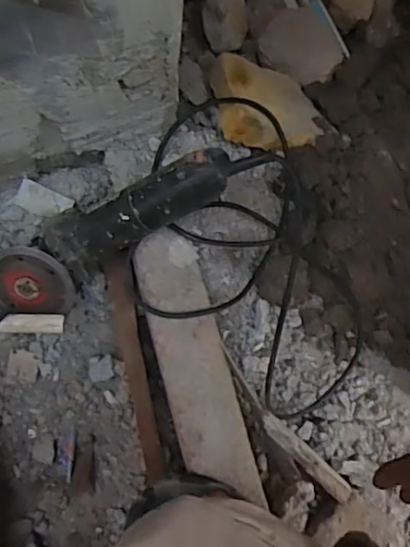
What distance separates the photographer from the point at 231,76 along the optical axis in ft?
2.240

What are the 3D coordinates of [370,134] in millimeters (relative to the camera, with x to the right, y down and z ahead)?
(216, -181, 740)

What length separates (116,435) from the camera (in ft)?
2.217

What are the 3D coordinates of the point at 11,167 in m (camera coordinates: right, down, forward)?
(-0.223, -0.122, 0.640)

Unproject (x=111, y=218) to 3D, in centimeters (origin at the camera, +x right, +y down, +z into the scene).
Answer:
(-9.7, -5.7, 58.1)

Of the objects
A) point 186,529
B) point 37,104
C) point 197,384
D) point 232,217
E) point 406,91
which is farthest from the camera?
point 406,91

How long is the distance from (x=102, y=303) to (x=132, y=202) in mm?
153

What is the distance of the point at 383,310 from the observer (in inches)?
28.68

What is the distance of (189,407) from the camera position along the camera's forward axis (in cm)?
60.0

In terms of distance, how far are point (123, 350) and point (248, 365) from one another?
150 mm

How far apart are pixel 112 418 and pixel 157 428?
0.063 m

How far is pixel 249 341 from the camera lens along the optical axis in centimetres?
68.3

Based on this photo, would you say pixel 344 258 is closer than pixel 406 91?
Yes

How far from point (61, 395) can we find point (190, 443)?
0.580 ft

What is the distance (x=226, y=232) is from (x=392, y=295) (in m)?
0.235

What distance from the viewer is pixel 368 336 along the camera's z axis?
720mm

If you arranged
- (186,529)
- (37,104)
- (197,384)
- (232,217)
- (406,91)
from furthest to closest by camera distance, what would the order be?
(406,91) → (232,217) → (197,384) → (37,104) → (186,529)

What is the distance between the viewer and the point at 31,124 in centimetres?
56.6

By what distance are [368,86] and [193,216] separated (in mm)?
315

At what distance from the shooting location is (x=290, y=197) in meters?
0.705

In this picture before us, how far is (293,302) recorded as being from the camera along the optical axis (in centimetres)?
68.2
